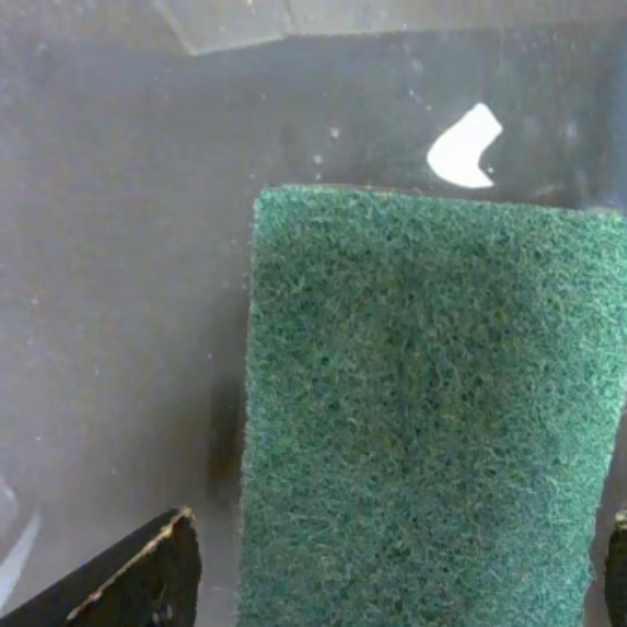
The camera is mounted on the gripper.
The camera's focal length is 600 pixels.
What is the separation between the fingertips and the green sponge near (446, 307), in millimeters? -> My estimate: 39 millimeters.
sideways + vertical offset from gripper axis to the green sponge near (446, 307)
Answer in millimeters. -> Move the gripper 6 millimeters to the right and 38 millimeters up.
